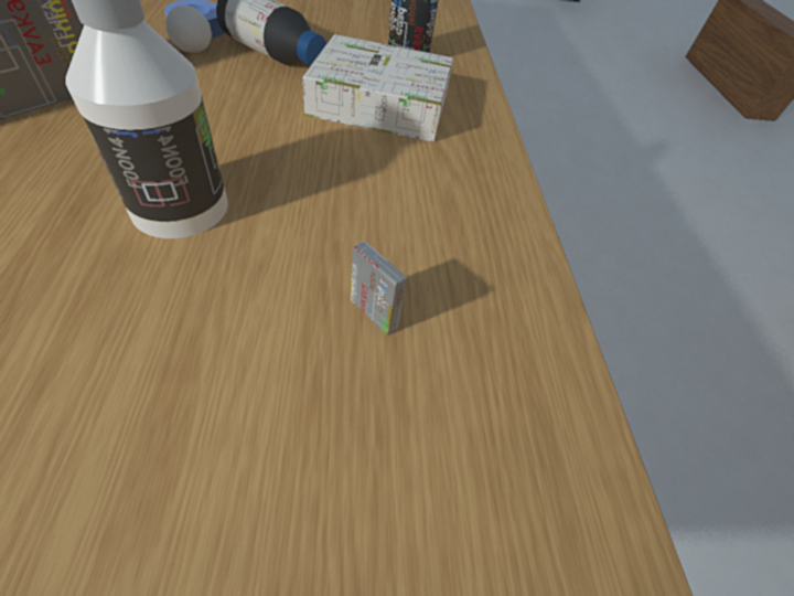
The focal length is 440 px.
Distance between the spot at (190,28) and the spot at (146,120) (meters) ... 0.275
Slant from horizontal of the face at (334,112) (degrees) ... 90
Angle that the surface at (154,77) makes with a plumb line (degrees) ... 37
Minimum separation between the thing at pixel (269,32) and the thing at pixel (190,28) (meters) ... 0.014
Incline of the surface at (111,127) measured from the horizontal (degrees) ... 89
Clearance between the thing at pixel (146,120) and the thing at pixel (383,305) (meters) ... 0.118
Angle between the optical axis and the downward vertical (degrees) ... 39
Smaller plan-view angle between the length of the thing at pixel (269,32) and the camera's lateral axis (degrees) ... 38
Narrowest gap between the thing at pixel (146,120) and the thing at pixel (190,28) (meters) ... 0.201
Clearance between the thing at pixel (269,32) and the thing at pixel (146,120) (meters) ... 0.186
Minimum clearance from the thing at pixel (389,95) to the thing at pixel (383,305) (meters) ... 0.196
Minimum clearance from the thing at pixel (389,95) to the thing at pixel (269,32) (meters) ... 0.005
